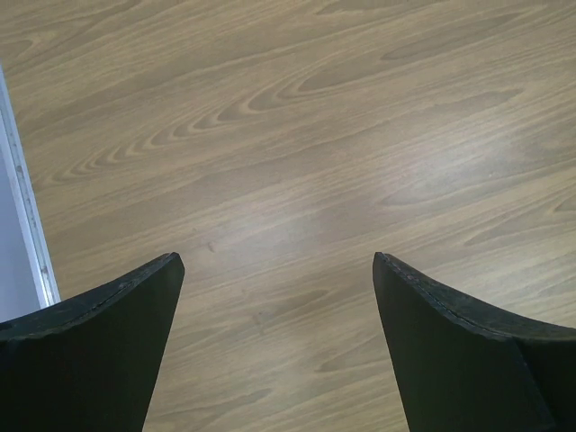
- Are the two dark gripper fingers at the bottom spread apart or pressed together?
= spread apart
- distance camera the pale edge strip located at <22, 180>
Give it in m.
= 0.392
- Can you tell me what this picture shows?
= Two dark gripper fingers reach in over a bare brown wood-grain surface, with a pale grey-blue edge along the left side.
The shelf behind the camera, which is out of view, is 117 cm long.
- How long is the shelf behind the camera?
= 117 cm
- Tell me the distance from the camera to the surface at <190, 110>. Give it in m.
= 0.383
